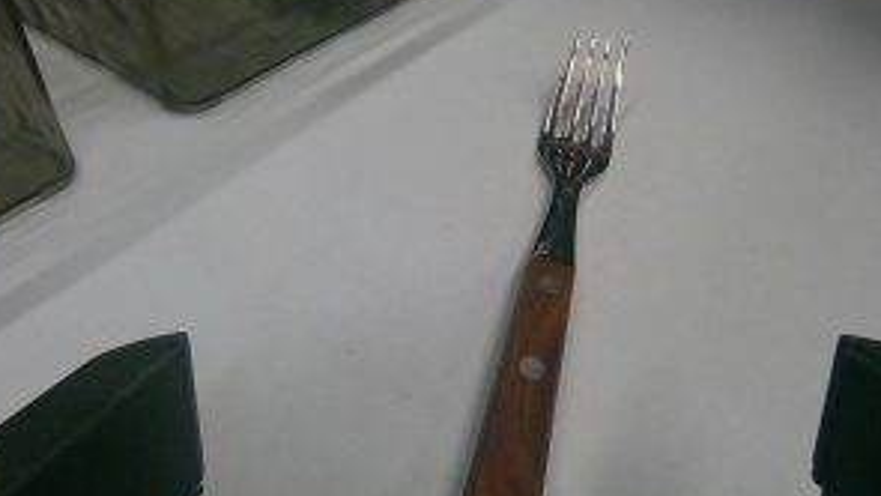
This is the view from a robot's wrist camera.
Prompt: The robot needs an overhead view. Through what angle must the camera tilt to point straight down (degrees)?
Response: 45 deg

